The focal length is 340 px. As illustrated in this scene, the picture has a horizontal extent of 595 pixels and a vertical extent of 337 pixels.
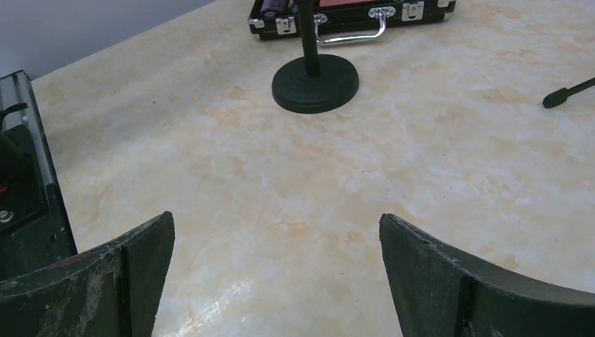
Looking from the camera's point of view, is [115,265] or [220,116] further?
[220,116]

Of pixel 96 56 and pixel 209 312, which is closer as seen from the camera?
pixel 209 312

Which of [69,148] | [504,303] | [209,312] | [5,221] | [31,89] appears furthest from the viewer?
[31,89]

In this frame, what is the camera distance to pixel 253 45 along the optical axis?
21.12 inches

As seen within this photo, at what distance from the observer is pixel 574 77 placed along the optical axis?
0.384m

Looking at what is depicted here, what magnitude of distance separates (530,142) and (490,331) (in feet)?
1.056

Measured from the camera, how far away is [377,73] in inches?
17.32

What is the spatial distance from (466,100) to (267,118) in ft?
0.742

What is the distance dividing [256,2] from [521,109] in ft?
1.364

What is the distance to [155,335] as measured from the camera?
0.252 m

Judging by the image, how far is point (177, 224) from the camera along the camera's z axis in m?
0.321

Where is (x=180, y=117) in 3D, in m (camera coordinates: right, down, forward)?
(-0.152, -0.066, 0.436)

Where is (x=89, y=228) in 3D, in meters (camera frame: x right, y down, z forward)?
(-0.210, 0.061, 0.331)

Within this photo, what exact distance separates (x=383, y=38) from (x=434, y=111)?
176 mm

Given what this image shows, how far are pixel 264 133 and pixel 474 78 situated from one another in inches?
10.05

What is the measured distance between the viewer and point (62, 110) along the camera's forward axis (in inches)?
19.33

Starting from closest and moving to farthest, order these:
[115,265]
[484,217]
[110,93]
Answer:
[115,265] < [484,217] < [110,93]

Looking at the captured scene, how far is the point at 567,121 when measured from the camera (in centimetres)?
34.2

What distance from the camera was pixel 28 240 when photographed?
1.073ft

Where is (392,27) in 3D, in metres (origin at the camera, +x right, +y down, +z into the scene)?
(0.140, -0.208, 0.511)

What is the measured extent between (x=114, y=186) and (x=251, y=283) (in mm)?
205

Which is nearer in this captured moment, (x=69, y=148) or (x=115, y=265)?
(x=115, y=265)

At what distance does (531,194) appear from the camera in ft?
0.957
